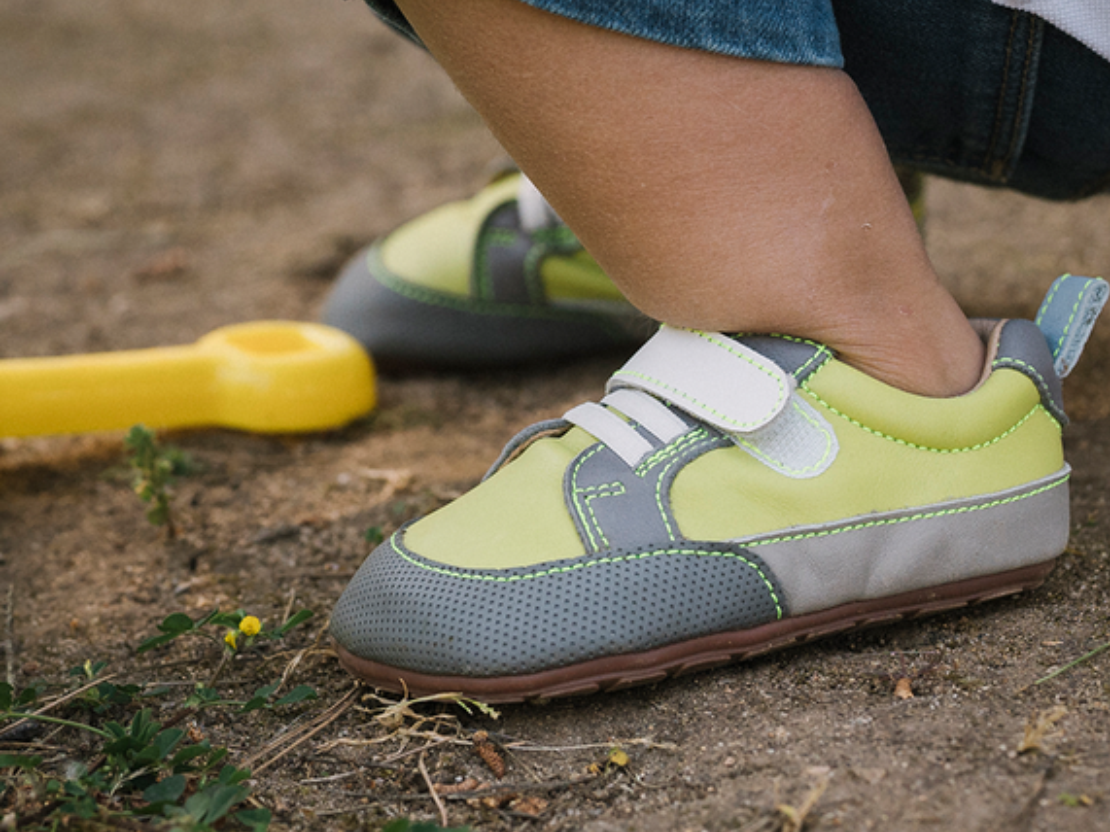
> Camera-to-green and gray sneaker located at (728,516) range?
1) 0.436 meters
2) 0.862 meters
1)
> How far away does the rubber outsole located at (700,648) sit from the point where this was shot?
1) 0.653 meters
2) 0.433 meters
3) 0.287 meters
2)
> How much distance lies between the perforated gray toe cap located at (545,609) and the green and gray sneaker located at (728,516), point to point?
1) 0.041 meters
2) 0.023 meters
1)
> Depth to the perforated gray toe cap located at (545,609), please.
1) 0.424 meters
2) 0.876 meters
1)
> At what distance from the camera does pixel (934,469) appear?
1) 0.663 meters
2) 0.448 meters
2)
> how far between the rubber outsole located at (700,648) and pixel (764,345)
1) 0.220 meters
2) 0.062 meters
3) 0.117 meters
2)
> So how far away from us is pixel (1029,69) in this picture?
1) 0.989 meters
2) 0.478 meters
2)
> Could you estimate how far pixel (346,712) is from the camera?
1) 4.137 meters
2) 0.926 meters
3) 0.438 meters
4) 1.958 meters
3)
